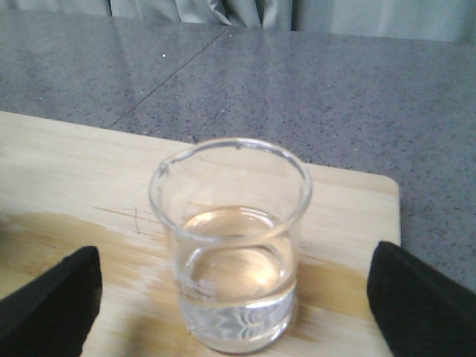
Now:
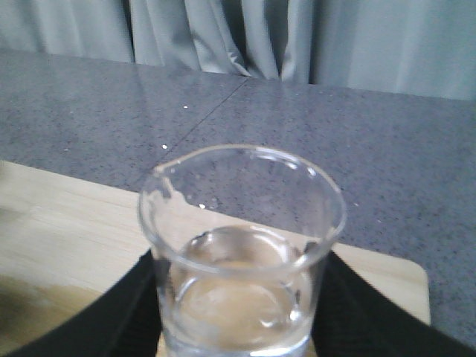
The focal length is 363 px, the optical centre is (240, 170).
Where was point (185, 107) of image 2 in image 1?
[163, 55]
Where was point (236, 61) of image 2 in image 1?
[216, 8]
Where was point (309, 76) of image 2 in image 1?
[292, 22]
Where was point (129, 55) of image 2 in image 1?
[104, 8]
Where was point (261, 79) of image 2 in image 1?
[242, 28]
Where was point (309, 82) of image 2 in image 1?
[291, 28]
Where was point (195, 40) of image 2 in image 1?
out of view
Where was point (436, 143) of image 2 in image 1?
[416, 79]
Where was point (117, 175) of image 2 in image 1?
[93, 118]
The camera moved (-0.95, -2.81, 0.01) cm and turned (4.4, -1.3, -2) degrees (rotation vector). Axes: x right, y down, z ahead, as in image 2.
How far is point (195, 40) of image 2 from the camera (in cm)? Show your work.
Match in image 1: out of view, so can't triangulate
Depth ≈ 55.7 cm
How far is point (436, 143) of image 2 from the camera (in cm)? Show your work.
Match in image 1: (416, 79)
Lens distortion: small
With the camera's turn undone = (416, 79) rotated by (-4.4, 1.3, 2) degrees = (426, 114)
Disparity in y = 114 - 143 = -29 px
Pixels from centre = 114 - 170 = -56 px
Depth = (focal length · move down - pixels from centre · move ahead) / disparity = (363 · (-2.81) - (-56) · 0.01) / (-29) = (-1020.03 - (-0.56)) / (-29) = -1019.47 / (-29) = 35.2 cm
